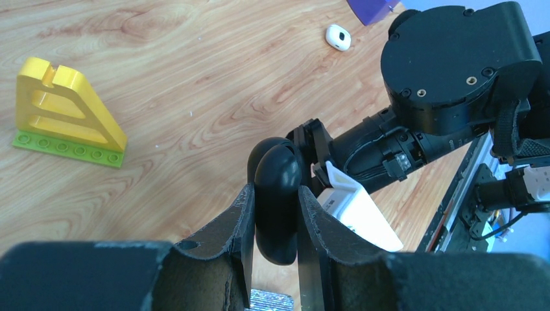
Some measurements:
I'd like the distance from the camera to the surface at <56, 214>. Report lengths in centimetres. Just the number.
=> 27.9
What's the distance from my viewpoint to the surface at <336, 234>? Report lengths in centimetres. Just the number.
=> 8.5
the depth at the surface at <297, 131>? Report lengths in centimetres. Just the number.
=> 27.4
